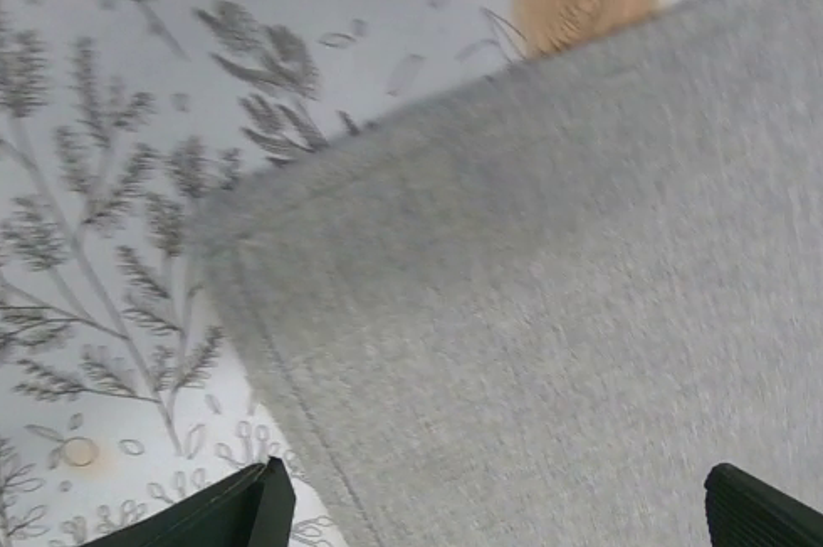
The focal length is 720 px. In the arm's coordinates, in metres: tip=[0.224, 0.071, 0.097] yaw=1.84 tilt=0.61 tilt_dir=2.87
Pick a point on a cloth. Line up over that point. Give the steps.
Cloth: pixel (790, 242)
Going straight down, the gripper lands at: (403, 347)
Error right in the picture ≈ 0.142 m
Error up in the picture ≈ 0.025 m
Picture right, in the arm's axes = (cos(yaw), sin(yaw)) = (cos(1.84), sin(1.84)) = (-0.266, 0.964)
Picture up, in the arm's axes = (-sin(yaw), cos(yaw)) = (-0.964, -0.266)
Move = error right · picture right + error up · picture up = 0.142 · (-0.266, 0.964) + 0.025 · (-0.964, -0.266) = (-0.062, 0.130) m
Target = tip + move = (0.224, 0.071) + (-0.062, 0.130) = (0.162, 0.201) m
Length of the move = √((-0.062)² + 0.130²) = 0.144 m
Already lined up (within 0.02 m)? 0.144 ≥ 0.02, so no
